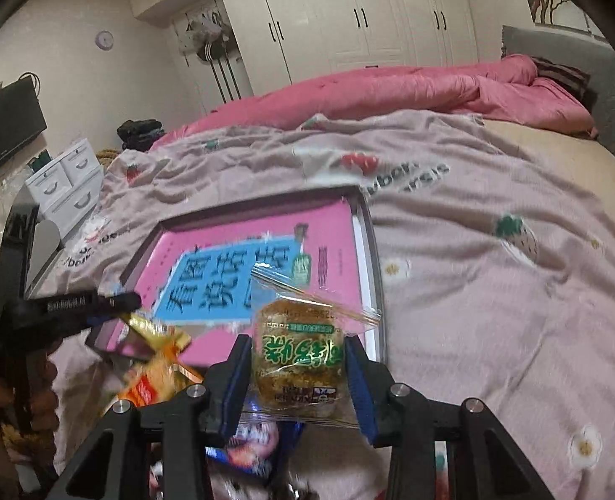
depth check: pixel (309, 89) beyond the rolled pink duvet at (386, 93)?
Yes

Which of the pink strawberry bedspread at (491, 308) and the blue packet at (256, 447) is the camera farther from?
It's the pink strawberry bedspread.

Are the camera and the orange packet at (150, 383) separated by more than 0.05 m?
Yes

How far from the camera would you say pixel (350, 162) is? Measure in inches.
Around 14.4 in.

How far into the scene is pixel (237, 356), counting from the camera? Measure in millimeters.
Close to 94 mm.

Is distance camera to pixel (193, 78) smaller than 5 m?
Yes

